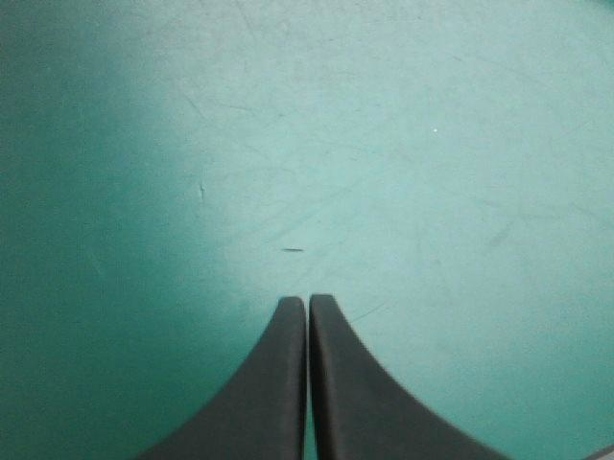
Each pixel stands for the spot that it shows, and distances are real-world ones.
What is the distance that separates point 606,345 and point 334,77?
0.582 ft

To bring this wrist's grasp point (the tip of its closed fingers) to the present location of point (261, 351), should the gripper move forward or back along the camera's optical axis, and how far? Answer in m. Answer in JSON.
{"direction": "back", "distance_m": 0.031}

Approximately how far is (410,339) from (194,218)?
0.355 feet

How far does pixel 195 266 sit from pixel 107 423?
0.222 feet

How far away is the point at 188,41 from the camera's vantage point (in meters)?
0.226

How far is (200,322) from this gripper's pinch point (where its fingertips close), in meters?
0.092

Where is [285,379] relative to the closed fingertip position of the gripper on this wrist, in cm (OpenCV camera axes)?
(-0.5, -0.3, -4.1)

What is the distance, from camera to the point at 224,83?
22.4 centimetres

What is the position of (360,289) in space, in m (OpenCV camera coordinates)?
(0.025, 0.037, 0.210)

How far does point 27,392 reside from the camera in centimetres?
18.5

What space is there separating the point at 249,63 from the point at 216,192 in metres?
0.066

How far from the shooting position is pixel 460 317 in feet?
0.701

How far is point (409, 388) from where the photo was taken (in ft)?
0.670

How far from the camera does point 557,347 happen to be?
0.216 meters

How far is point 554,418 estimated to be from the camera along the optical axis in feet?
0.687

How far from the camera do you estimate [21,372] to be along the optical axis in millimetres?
186

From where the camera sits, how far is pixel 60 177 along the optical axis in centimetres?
20.4

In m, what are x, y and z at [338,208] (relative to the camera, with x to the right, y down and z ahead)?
(0.016, 0.001, 0.217)

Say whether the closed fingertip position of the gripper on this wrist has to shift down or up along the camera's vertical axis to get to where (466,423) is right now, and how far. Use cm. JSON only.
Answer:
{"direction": "down", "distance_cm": 6.1}

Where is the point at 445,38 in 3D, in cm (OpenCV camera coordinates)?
(7.3, -8.6, 24.4)

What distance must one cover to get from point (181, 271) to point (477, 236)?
135 millimetres

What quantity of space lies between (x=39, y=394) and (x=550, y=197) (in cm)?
23.9
